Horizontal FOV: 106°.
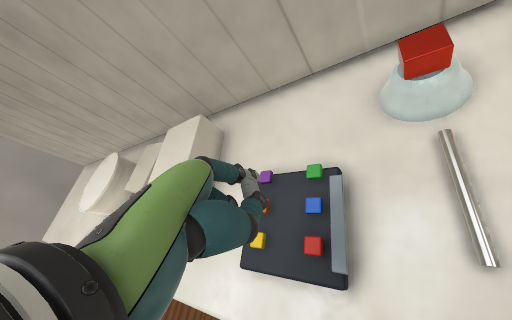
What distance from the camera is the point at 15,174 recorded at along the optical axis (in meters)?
1.567

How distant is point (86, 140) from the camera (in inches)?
41.61

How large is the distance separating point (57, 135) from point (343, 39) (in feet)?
4.667

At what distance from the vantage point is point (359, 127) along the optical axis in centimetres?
36.2

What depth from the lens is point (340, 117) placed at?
0.395 meters

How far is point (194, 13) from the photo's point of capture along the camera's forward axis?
39.9 cm

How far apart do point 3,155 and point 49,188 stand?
1.246 feet

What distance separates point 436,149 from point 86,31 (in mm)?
760

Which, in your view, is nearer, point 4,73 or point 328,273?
point 328,273

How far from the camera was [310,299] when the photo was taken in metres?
0.286

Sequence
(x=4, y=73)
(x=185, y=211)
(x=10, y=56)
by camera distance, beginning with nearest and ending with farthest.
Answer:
(x=185, y=211)
(x=10, y=56)
(x=4, y=73)

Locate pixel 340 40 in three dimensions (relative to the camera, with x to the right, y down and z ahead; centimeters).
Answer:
(17.7, -25.0, 40.6)

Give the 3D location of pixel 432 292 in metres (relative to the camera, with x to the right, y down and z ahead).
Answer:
(0.203, 0.152, 0.222)

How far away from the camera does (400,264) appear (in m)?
0.248

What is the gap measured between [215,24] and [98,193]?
0.735 metres

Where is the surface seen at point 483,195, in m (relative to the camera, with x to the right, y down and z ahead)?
(0.274, 0.043, 0.233)

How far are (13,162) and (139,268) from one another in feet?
8.004

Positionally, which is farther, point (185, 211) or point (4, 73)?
point (4, 73)

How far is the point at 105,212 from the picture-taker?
0.779 m

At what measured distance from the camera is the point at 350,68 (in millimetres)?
436

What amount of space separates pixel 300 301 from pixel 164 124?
2.501 ft

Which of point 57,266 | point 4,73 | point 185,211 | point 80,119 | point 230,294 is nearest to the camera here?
point 57,266

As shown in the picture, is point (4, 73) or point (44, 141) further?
point (44, 141)
